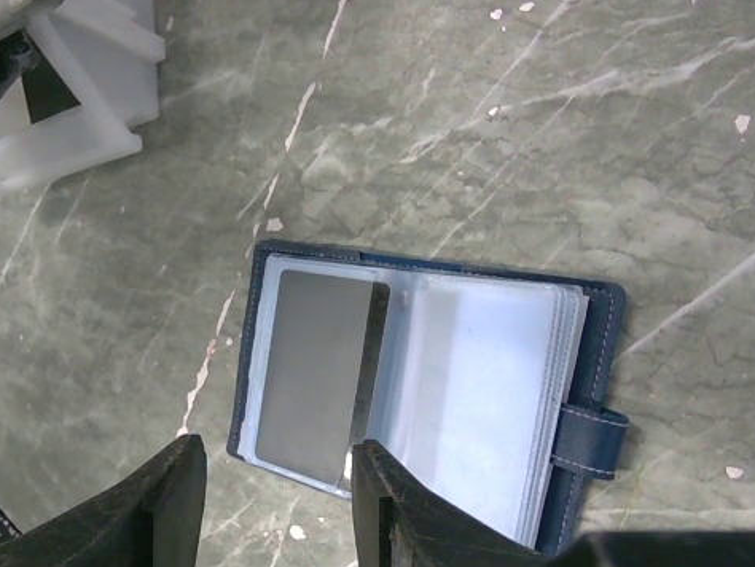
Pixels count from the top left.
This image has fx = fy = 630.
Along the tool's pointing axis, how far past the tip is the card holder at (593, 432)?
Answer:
3.3 centimeters or so.
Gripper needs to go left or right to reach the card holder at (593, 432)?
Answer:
right
